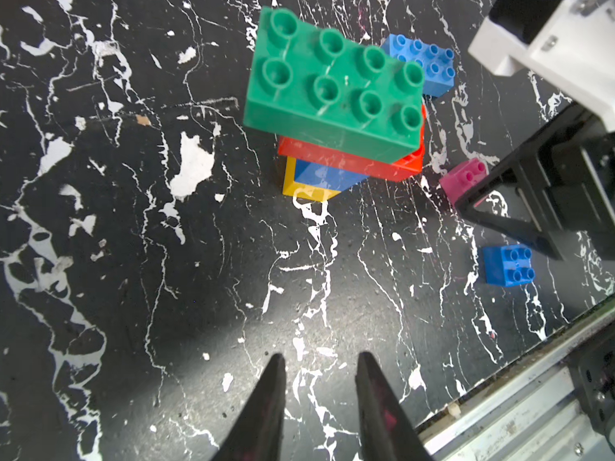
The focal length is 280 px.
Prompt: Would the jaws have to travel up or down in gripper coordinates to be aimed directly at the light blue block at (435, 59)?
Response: up

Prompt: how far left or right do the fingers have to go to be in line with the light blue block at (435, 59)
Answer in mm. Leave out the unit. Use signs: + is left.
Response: -97

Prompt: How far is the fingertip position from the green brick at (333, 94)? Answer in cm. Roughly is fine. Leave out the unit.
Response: 9

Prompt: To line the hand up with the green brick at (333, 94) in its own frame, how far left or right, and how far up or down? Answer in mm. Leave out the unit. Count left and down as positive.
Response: [-3, -79]

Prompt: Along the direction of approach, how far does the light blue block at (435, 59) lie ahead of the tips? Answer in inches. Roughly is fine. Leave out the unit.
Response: 8

